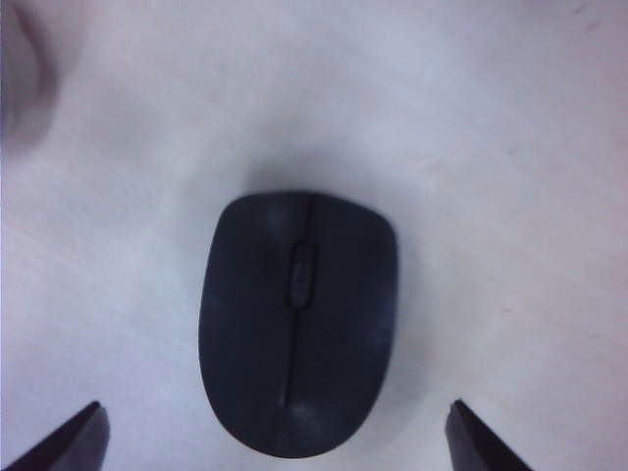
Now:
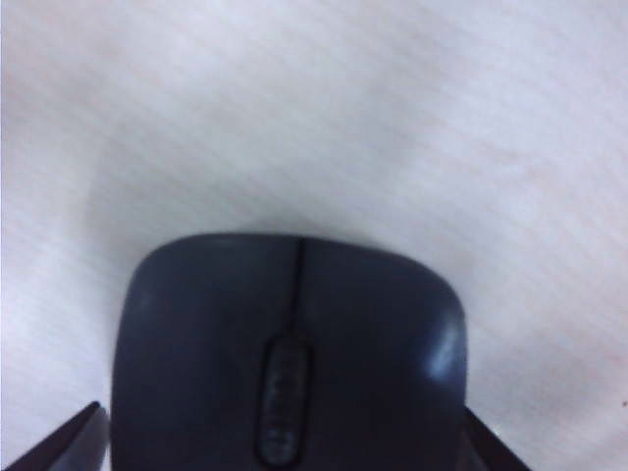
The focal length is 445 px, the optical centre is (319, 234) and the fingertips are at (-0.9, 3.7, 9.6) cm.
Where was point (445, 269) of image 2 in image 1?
[390, 218]
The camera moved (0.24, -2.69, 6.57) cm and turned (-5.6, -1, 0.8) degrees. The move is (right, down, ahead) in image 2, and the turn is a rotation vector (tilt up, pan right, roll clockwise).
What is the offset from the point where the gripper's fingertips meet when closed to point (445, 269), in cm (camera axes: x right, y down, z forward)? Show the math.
In image 1: (390, 218)
Lens distortion: small
Without the rotation = (390, 218) rotated by (5.6, 1, -0.8) degrees = (398, 173)
Shift in y = 173 - 269 = -96 px
Pixels from centre = 173 - 234 = -61 px
Depth = (focal length * move down - pixels from centre * move ahead) / shift = (445 * (-2.69) - (-61) * 6.57) / (-96) = (-1197.05 - (-400.77)) / (-96) = -796.28 / (-96) = 8.3 cm
Right of the camera = (x - centre x) * depth / focal length = (445 - 319) * 8.3 / 445 = 2.4 cm
Down from the camera = (y - centre y) * depth / focal length = (269 - 234) * 8.3 / 445 = 0.7 cm
From the fingertips = (right, down, depth) - fingertips = (2.4, 0.7, 8.3) - (-0.9, 3.7, 9.6) = (3.3, -3.0, -1.3) cm
Between the fingers? no
